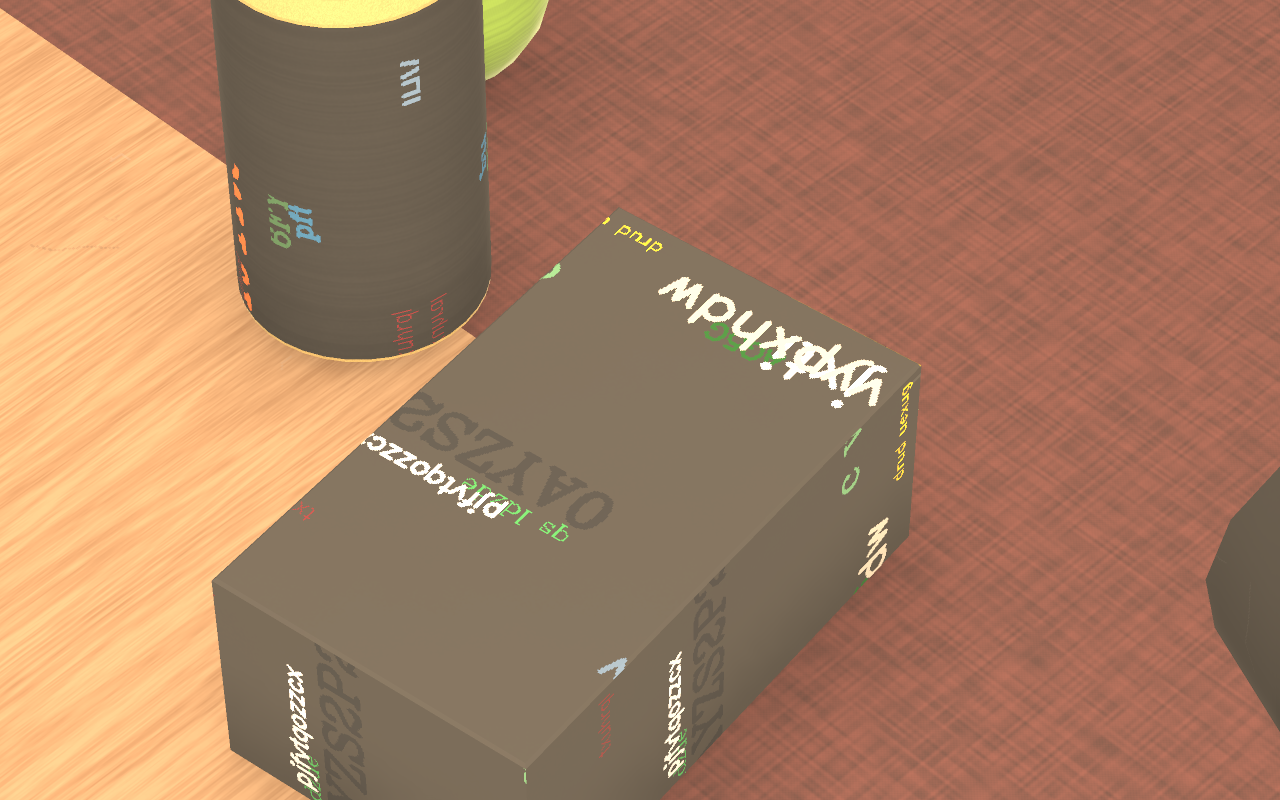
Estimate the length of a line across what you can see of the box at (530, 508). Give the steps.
True size ≈ 10.7 cm
Edge pixels: (421, 389), (729, 725)
Apparent size = √((729 - 421)² + (725 - 389)²) = 456 px
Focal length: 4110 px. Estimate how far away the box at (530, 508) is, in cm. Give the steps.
Depth = focal length × true size / apparent size = 4110 × 10.7 / 456 = 96.4 cm
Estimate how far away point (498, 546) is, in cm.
92.7
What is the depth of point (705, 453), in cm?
94.7
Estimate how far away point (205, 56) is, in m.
1.137
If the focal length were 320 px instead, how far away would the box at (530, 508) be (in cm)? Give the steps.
Depth = focal length × true size / apparent size = 320 × 10.7 / 456 = 7.5 cm
